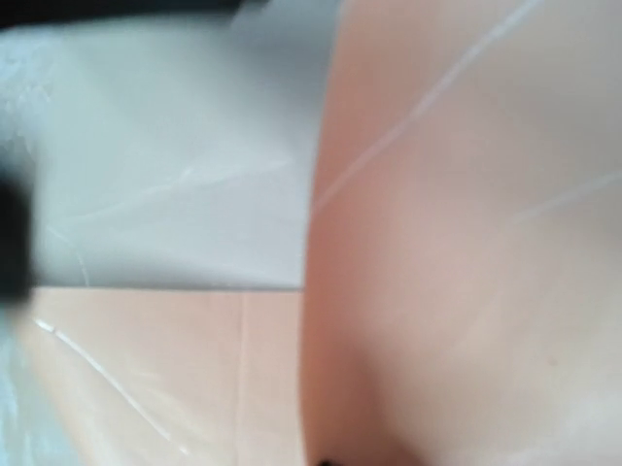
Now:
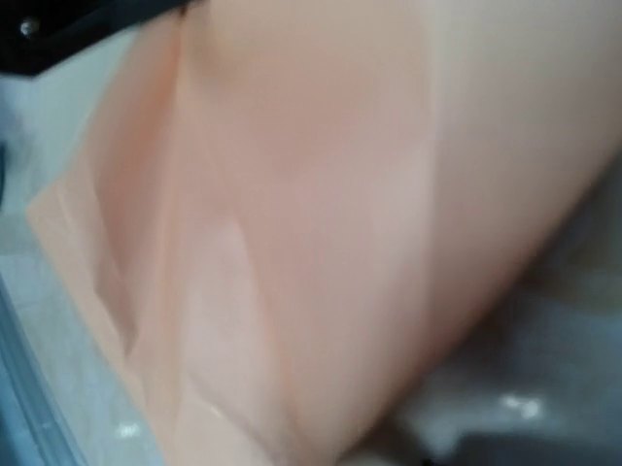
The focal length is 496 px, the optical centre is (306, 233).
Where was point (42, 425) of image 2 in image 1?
out of view
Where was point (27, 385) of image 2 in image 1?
out of view
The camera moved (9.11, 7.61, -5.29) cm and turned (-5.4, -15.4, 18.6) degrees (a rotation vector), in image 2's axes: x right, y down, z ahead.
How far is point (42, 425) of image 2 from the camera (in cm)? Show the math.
Same point in image 1: out of view, so can't triangulate
Estimated depth: about 30.9 cm
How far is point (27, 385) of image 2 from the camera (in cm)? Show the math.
Same point in image 1: out of view, so can't triangulate
Estimated depth: about 32.7 cm
